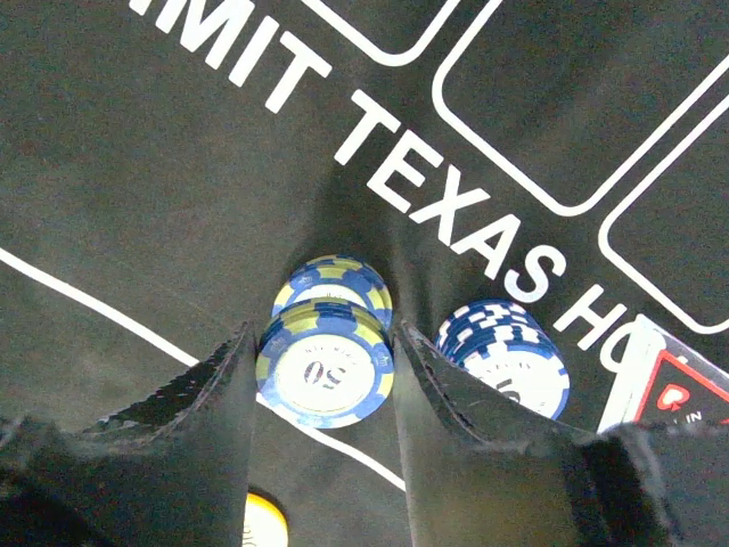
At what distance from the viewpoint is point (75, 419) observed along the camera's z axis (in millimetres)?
192

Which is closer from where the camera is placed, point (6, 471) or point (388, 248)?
point (6, 471)

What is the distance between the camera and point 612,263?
0.182m

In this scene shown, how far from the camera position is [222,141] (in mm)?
154

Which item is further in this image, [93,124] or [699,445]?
[93,124]

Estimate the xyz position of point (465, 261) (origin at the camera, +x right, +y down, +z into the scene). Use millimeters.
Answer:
(35, -4, 177)

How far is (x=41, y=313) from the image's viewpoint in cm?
17.3

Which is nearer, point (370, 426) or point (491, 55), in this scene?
point (491, 55)

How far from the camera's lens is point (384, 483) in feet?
0.711

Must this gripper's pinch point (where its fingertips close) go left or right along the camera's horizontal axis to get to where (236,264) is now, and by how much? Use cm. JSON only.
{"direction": "left", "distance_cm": 3.3}

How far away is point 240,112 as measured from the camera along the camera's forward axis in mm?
151

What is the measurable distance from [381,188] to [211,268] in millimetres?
66

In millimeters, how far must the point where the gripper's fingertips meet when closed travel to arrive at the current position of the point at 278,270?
36

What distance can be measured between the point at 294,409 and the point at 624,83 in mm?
142

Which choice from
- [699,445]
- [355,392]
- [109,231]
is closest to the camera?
[699,445]

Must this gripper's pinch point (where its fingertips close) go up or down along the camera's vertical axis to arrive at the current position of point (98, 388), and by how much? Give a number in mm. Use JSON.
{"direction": "down", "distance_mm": 28}

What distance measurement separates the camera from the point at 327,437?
203 millimetres

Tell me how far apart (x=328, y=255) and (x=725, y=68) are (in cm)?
13.6

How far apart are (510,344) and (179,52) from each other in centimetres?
13.6

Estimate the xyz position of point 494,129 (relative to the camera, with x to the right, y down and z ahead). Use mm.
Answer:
(41, -46, 160)

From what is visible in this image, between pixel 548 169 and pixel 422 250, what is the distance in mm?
49

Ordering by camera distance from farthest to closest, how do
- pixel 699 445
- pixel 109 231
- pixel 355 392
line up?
pixel 109 231, pixel 355 392, pixel 699 445

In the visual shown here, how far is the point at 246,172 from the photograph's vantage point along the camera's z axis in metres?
0.159

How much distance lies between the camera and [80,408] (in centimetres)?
19.1

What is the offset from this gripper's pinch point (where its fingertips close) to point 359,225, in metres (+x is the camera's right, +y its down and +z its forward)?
(0.010, -0.035, 0.020)

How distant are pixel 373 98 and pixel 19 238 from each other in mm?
130

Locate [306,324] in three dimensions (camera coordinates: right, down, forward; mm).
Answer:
(-16, 14, 131)
